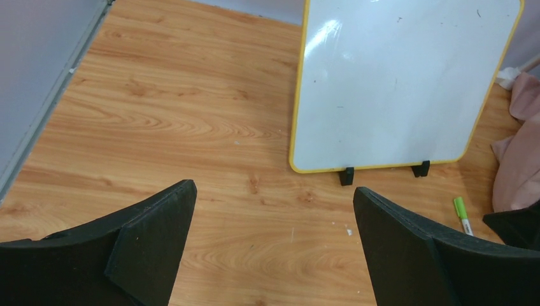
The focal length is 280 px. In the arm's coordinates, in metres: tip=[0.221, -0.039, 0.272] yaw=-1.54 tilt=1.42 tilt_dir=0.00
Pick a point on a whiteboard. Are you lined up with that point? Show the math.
Whiteboard: pixel (402, 57)
Going straight down, the gripper lands at: (233, 268)
Gap right in the picture ≈ 0.202 m
Gap up in the picture ≈ 0.267 m
Picture right, in the arm's axes = (cos(yaw), sin(yaw)) = (cos(-1.54), sin(-1.54)) = (0.031, -1.000)
Picture up, in the arm's axes = (-sin(yaw), cos(yaw)) = (1.000, 0.031)
Move = gap right × picture right + gap up × picture up = 0.202 × (0.031, -1.000) + 0.267 × (1.000, 0.031) = (0.273, -0.194) m
Target = tip + move = (0.221, -0.039) + (0.273, -0.194) = (0.494, -0.233) m
Length of the move = √(0.273² + (-0.194)²) = 0.335 m
Lined up (within 0.02 m)? 0.335 ≥ 0.02, so no
